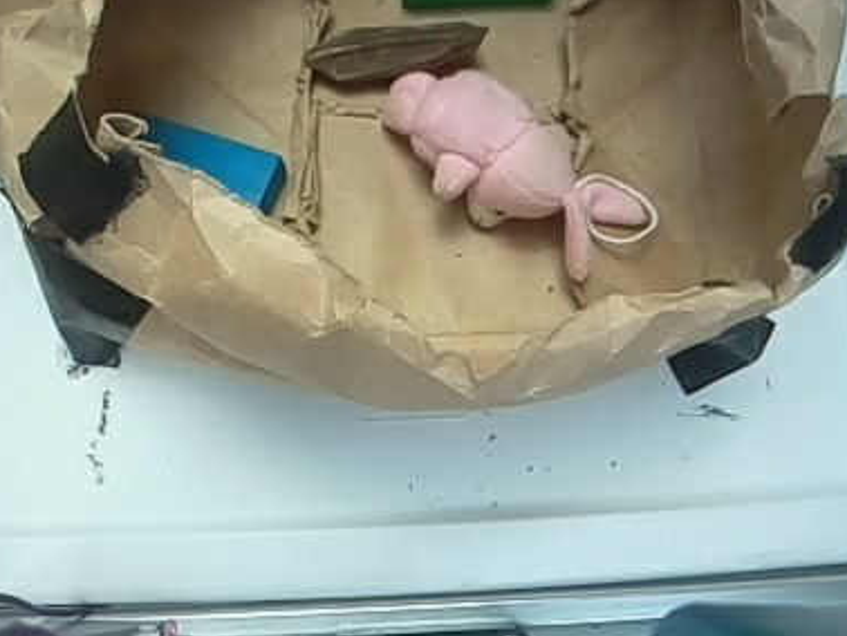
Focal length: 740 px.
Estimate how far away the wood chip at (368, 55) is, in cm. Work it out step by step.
Real size ~ 6.8 cm
Edge pixels: (303, 62), (479, 44)
Size in pixels = sqrt((479 - 303)**2 + (62 - 44)**2) = 177 px
Distance from the camera = focal length * real size / size in pixels = 740 * 6.8 / 177 = 28.4 cm
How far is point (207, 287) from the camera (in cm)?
17.4
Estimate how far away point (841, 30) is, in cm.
18.9
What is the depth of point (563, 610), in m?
0.28
